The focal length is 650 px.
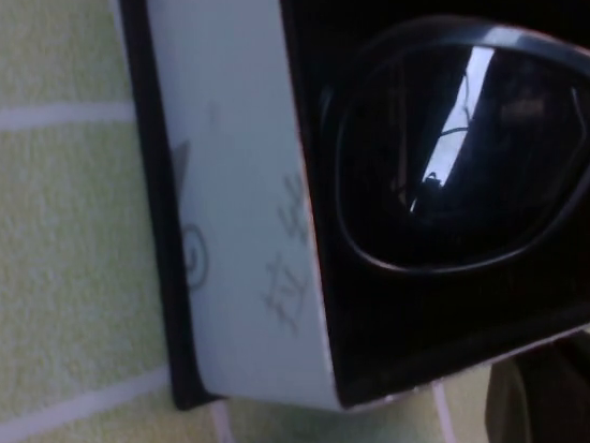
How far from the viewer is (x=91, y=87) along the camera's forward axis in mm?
114

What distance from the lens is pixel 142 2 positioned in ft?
0.37

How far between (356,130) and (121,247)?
0.04 metres

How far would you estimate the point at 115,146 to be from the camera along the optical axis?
11.4cm

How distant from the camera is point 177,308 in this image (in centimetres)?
11.0

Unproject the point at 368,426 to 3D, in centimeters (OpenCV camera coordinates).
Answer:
(1.5, 4.2, 13.3)

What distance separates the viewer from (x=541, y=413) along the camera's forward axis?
0.274 ft

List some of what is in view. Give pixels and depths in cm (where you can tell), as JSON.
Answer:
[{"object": "case", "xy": [233, 192], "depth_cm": 9.4}, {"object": "glasses", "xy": [463, 138]}]

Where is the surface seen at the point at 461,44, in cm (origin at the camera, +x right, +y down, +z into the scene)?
(2.7, -2.9, 10.8)

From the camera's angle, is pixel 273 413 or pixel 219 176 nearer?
pixel 219 176

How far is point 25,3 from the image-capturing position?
0.11m

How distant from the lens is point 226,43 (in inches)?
3.57

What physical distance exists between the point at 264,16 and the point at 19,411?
2.71 inches

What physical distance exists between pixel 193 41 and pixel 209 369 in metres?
0.05

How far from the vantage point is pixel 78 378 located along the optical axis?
105mm

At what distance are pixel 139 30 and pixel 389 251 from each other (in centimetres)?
5.7
